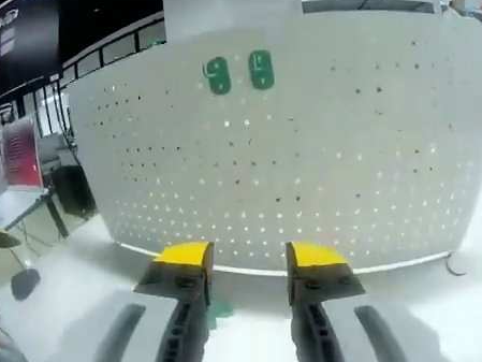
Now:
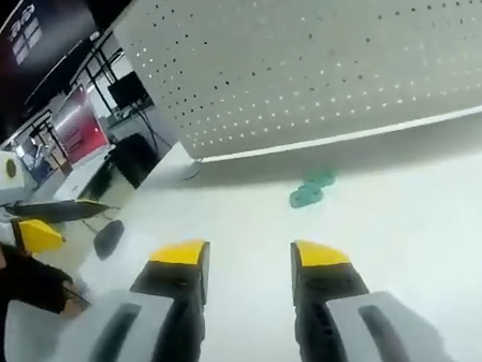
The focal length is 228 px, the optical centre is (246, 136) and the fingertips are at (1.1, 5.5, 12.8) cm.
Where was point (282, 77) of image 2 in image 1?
[215, 196]
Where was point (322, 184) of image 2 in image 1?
[218, 314]
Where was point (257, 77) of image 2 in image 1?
[188, 188]
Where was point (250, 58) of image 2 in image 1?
[185, 171]
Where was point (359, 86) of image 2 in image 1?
[294, 223]
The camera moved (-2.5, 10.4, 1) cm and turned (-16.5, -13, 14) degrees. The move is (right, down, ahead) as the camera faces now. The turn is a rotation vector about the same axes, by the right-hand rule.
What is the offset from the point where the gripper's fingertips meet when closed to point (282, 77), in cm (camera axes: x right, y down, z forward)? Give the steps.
In image 1: (215, 196)
Lens distortion: too large to triangulate
Estimated depth ≈ 33.3 cm
Right of the camera ≈ 5.5 cm
Down from the camera ≈ -8.8 cm
From the fingertips = (right, down, depth) - fingertips = (5.5, -8.8, 33.3) - (1.1, 5.5, 12.8) = (4.4, -14.3, 20.5) cm
Between the fingers? no
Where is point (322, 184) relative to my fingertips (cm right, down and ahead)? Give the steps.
In image 1: (218, 314)
Lens distortion: too large to triangulate
Estimated depth ≈ 29.7 cm
Right of the camera ≈ 10.5 cm
Down from the camera ≈ 6.6 cm
From the fingertips = (right, down, depth) - fingertips = (10.5, 6.6, 29.7) - (1.1, 5.5, 12.8) = (9.4, 1.1, 16.9) cm
Between the fingers? no
